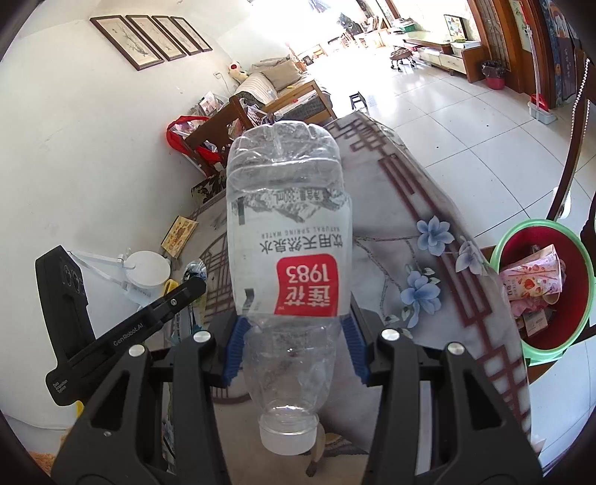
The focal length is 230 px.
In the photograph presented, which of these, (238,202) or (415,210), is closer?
(238,202)

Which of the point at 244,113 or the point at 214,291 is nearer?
the point at 214,291

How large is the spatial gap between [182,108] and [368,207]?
1.574 meters

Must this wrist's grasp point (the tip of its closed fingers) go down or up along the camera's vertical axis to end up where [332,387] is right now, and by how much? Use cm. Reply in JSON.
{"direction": "down", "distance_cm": 16.4}

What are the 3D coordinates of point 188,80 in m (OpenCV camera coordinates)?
(-0.942, -1.345, 1.507)

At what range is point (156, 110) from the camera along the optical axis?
1.071 m

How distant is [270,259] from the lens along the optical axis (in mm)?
89

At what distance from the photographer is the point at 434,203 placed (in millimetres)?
314

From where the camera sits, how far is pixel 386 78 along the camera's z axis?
2286mm

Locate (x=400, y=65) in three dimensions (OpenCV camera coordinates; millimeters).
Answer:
(1418, -2290, 2260)

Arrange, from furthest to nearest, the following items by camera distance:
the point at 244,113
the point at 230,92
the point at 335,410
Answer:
the point at 230,92, the point at 244,113, the point at 335,410

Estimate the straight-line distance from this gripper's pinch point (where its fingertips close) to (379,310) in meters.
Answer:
0.197

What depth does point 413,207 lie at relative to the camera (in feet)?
1.093

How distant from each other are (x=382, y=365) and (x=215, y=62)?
3.234m

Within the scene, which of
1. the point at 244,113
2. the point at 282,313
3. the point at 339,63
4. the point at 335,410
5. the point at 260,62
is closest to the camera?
the point at 282,313

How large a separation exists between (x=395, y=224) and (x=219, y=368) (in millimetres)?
332

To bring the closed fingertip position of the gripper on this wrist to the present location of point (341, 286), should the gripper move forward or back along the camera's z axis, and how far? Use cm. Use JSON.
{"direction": "back", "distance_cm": 3.9}

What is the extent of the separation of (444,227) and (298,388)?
29.9cm

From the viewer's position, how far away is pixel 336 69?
3334mm

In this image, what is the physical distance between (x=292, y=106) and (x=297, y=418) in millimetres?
2348

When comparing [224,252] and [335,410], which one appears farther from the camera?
[224,252]

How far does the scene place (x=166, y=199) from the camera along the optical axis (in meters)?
0.971

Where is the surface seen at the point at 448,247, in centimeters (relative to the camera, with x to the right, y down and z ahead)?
(21.0, 1.8, 26.6)

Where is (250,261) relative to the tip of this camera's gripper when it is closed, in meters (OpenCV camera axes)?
(-0.020, -0.025, -0.038)

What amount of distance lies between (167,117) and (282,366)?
1.551 m

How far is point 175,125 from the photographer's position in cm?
109.4

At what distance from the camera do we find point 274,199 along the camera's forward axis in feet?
0.293
